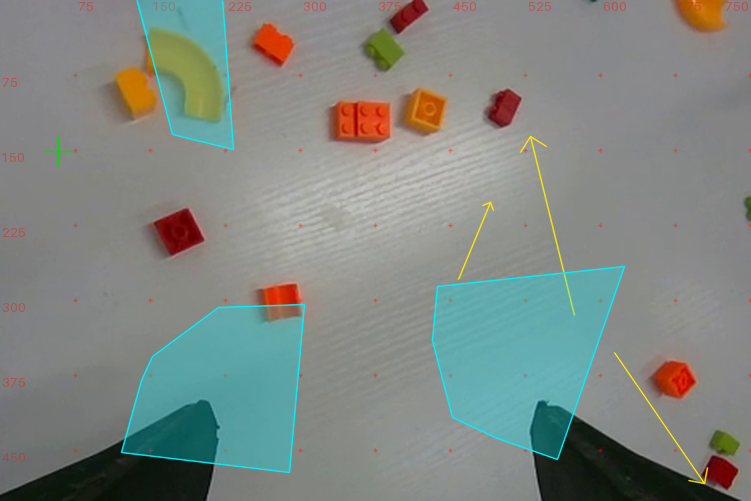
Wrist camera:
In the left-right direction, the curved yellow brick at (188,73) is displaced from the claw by 8 cm left.
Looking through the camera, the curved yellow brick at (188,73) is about 27 cm away.
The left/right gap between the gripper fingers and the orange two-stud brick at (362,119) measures 1 cm left.
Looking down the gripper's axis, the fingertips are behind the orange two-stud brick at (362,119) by 19 cm.
